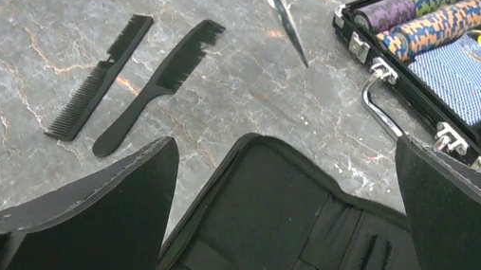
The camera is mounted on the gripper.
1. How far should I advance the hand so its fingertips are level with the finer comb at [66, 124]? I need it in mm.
Around 142 mm
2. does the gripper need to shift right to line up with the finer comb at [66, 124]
No
